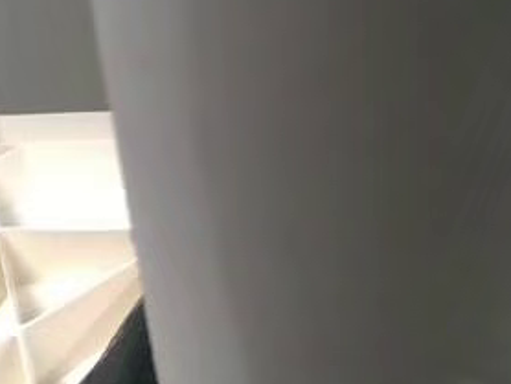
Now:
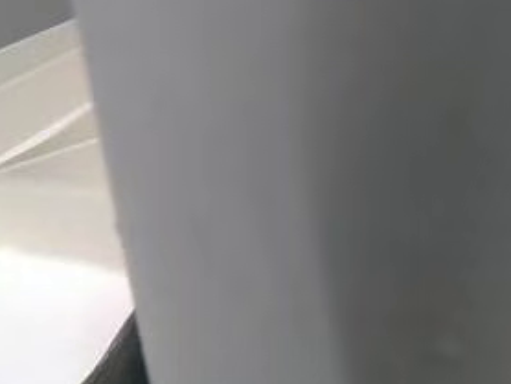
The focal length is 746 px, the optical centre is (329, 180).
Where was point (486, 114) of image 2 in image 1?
out of view
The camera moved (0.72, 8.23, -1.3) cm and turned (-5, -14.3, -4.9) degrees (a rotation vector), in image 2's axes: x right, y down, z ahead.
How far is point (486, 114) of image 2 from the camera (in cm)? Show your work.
In image 1: out of view, so can't triangulate
Depth by eye ≈ 5.0 cm
